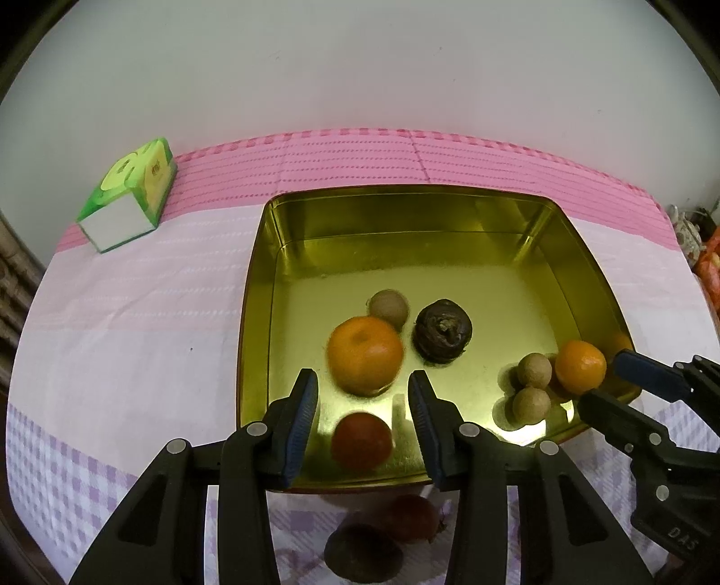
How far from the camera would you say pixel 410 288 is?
194mm

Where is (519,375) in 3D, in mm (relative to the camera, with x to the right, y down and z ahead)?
(99, 45, 147)

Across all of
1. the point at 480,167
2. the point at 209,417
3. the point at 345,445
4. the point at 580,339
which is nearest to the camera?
the point at 345,445

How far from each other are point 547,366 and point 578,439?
7.0cm

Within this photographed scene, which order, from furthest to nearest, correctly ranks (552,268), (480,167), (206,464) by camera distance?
(480,167)
(552,268)
(206,464)

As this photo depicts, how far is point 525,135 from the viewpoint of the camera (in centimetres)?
31.2

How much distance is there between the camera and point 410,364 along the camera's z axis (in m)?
0.166

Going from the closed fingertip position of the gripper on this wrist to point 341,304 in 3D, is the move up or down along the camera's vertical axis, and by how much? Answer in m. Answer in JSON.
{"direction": "up", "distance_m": 0.034}

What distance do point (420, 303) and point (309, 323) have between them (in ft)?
0.249

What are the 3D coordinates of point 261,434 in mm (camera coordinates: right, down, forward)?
(-30, 39, 73)

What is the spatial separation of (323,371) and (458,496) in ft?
0.365

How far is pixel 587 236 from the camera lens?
0.776 ft

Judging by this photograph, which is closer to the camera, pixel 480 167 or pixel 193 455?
pixel 193 455

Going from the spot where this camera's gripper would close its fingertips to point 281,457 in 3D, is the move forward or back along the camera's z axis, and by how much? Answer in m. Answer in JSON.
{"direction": "back", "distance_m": 0.063}

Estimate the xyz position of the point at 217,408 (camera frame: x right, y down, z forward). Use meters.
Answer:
(-0.088, 0.065, 0.147)

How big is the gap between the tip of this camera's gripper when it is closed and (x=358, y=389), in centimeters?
1.4

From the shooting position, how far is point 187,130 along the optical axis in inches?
11.32

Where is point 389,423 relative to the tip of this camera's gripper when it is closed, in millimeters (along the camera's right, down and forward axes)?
(17, 33, 16)

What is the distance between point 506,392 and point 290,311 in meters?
0.154

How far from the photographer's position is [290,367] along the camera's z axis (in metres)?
0.163

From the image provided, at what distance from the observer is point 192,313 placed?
0.182m

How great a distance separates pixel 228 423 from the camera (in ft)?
0.469

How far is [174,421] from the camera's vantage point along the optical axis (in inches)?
5.51

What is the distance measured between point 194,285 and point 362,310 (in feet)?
0.452

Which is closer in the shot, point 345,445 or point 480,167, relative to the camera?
point 345,445

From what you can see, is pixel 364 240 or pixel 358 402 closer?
pixel 358 402

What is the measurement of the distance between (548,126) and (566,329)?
1.130 feet
